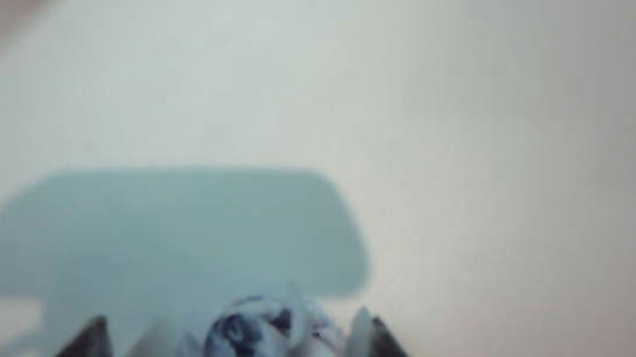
How far must the arm move sideways so the gripper is aligned with the crumpled paper ball located at x=253, y=355? In centimetres, please. Answer: 0.3 centimeters to the right
